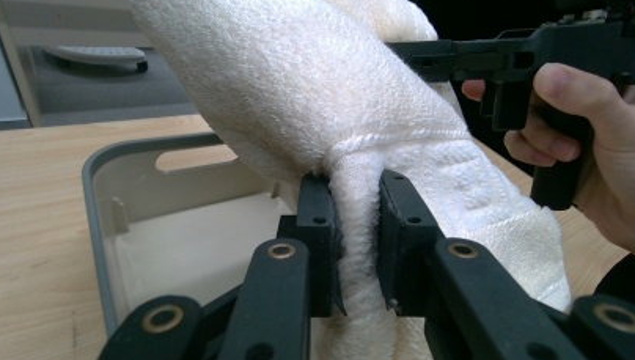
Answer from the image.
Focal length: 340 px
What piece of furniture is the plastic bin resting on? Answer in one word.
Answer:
Table
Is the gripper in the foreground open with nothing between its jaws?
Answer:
No, it's holding something.
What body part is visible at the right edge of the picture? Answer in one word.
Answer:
Hand
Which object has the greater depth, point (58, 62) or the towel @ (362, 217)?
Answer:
point (58, 62)
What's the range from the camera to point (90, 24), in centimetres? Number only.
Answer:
112.9
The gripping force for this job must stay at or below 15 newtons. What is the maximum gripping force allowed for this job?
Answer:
15 newtons
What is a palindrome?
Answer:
A palindrome is a word or phrase that reads the same forwards and backwards, such as "level".
